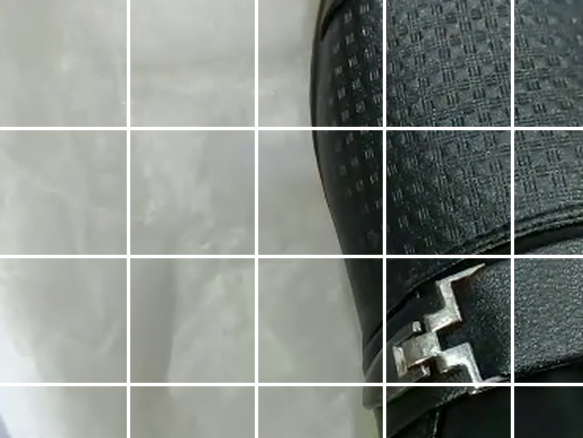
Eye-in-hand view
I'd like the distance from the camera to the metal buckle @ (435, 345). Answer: 3.6 in.
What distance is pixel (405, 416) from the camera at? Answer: Estimated at 3.8 in.
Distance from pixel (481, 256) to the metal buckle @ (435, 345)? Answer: approx 0.7 in
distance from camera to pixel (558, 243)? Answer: It's roughly 3.4 in from the lens.
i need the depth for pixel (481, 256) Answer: It's roughly 3.6 in from the lens.
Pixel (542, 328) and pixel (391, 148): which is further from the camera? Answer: Pixel (391, 148), it's more distant.
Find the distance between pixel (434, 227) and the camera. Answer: Pixel (434, 227) sits about 3.8 in away.
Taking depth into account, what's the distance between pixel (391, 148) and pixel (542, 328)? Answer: 1.7 in
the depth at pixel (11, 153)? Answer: Estimated at 5.0 in.
